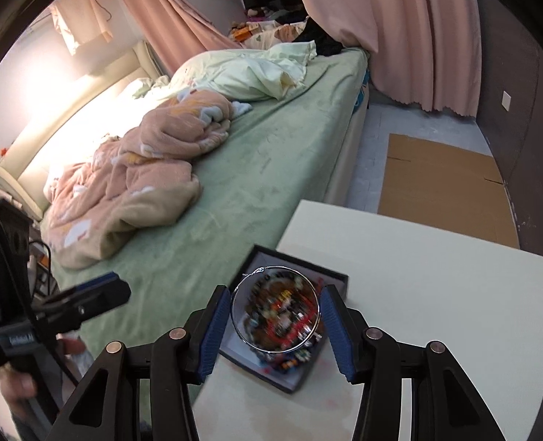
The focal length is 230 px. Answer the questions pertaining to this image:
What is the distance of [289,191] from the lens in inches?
14.48

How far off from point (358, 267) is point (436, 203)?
0.757 meters

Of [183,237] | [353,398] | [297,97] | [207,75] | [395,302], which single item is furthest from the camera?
[207,75]

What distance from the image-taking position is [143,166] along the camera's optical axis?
0.448 m

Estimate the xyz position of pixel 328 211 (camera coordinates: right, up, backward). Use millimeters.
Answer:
(79, 12, -307)

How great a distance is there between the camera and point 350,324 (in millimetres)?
79

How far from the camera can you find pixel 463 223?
2.082ft

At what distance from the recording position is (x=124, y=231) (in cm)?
37.6

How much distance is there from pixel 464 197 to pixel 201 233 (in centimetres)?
100.6

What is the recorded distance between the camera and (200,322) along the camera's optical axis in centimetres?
7.9

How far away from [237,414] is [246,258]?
17.7cm

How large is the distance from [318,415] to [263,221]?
0.268 m

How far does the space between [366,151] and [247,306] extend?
3.440 feet

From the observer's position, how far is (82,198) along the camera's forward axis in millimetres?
513

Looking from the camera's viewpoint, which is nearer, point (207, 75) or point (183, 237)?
point (183, 237)

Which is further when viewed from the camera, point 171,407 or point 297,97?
point 297,97

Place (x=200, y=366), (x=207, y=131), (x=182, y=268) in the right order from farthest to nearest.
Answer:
(x=207, y=131), (x=182, y=268), (x=200, y=366)

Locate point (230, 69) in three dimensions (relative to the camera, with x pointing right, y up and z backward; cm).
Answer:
(-13.5, 50.2, -61.2)

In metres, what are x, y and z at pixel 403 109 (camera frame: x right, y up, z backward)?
(0.889, 0.772, -1.200)

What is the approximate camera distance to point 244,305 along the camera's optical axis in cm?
22.7

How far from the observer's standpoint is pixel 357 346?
2.65 inches

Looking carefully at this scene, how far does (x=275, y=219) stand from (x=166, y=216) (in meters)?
0.192

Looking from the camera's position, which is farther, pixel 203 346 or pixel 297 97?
pixel 297 97
